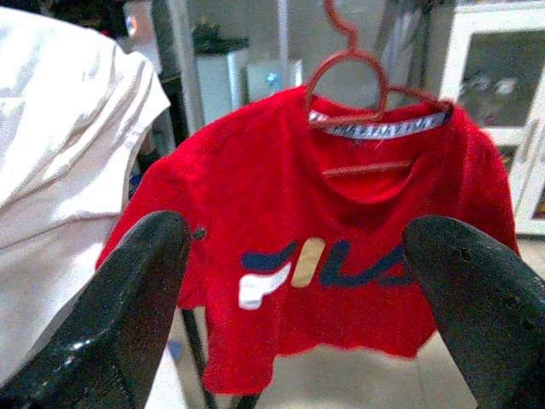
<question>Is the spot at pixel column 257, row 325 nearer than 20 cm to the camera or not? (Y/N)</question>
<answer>N</answer>
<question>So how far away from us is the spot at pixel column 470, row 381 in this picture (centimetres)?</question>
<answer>7.6 cm</answer>
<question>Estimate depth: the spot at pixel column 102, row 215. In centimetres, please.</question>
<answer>33.4 cm</answer>
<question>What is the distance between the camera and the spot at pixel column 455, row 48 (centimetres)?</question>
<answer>107.3 cm</answer>
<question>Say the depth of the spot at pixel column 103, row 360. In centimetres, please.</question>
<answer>5.7 cm</answer>
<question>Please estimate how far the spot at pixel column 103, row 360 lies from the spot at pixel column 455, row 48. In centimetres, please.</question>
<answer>128.9 cm</answer>
